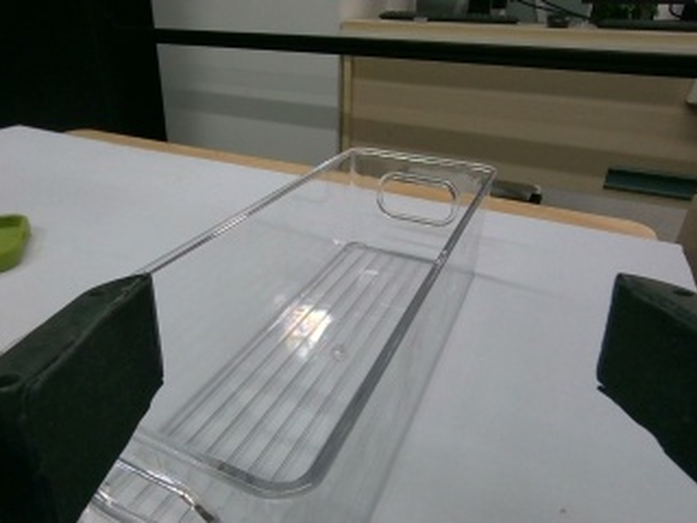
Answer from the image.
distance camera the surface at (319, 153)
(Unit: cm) I'd say 162.5 centimeters.
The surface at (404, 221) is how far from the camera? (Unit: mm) It's about 335 millimeters away.
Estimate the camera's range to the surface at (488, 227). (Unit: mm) The depth is 390 millimeters.
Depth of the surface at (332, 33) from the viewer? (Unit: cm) That's 141.7 centimeters.
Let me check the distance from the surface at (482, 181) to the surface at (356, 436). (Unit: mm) Just about 197 millimeters.
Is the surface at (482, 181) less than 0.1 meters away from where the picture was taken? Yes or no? no
